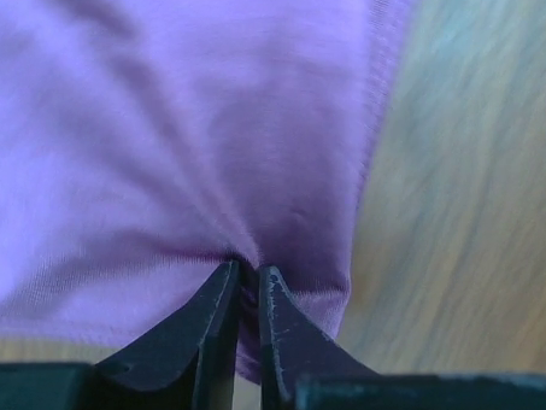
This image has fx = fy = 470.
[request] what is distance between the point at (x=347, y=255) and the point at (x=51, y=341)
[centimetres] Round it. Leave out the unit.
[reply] 11
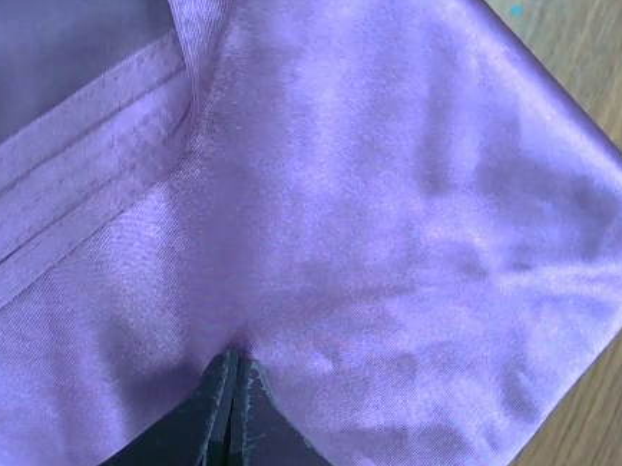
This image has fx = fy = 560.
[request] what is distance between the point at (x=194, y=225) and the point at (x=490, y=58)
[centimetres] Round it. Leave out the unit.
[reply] 8
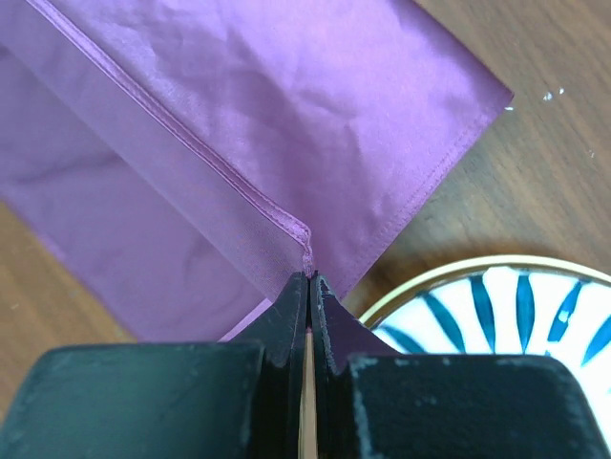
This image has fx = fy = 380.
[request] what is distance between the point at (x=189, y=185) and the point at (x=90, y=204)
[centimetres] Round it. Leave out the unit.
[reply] 9
